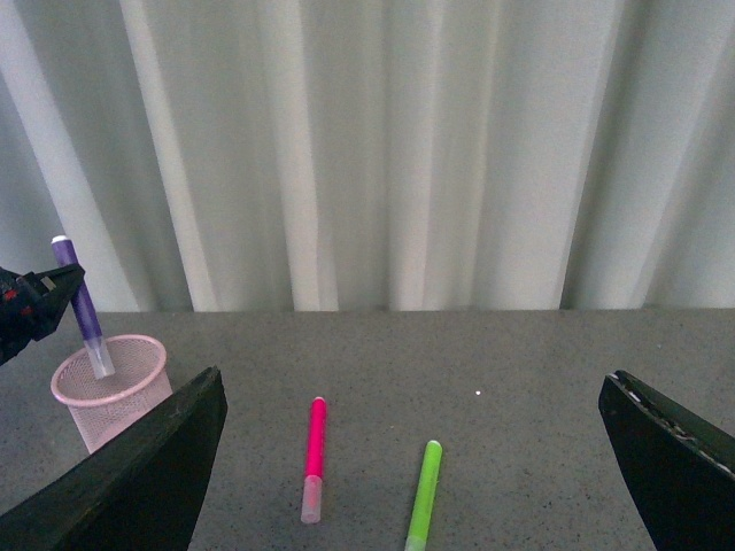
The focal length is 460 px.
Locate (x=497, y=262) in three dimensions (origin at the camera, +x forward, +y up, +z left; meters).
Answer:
(0.633, 0.026, -0.180)

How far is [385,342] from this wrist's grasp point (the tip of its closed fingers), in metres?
0.481

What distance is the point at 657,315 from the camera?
617 millimetres

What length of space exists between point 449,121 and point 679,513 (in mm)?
504

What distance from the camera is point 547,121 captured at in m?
0.519

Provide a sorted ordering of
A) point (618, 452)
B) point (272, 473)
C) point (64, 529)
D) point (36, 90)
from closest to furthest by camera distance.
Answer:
point (64, 529) < point (618, 452) < point (272, 473) < point (36, 90)

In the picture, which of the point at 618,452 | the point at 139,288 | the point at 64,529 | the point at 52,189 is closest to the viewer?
the point at 64,529

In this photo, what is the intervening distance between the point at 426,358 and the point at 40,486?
40.2 centimetres

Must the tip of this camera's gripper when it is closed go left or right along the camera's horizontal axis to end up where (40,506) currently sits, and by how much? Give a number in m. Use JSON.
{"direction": "left", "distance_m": 0.053}

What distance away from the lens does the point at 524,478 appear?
0.403m

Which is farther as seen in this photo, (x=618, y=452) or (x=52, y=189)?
(x=52, y=189)

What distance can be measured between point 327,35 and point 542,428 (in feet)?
1.529

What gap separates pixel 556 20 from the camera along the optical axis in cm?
47.0

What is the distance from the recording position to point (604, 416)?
9.8 cm

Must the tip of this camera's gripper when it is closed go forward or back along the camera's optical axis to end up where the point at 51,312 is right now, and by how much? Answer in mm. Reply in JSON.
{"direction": "forward", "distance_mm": 243}

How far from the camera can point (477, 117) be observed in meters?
0.550

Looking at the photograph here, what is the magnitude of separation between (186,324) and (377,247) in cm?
28.3

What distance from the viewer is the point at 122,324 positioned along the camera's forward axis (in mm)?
623

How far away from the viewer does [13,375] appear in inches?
21.01

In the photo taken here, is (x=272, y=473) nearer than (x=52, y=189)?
Yes

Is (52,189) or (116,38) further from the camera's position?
(52,189)

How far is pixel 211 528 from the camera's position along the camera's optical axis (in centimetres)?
36.8

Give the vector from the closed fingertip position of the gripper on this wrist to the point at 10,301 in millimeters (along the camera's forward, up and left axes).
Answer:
(220, 8, 260)

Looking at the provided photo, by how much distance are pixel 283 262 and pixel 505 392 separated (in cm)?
35.4

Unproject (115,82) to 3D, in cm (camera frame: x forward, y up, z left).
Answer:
(53.3, 23.5, 29.7)

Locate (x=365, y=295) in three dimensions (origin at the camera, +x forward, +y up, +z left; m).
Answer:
(0.692, -0.021, 0.003)

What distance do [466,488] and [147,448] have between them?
37.6cm
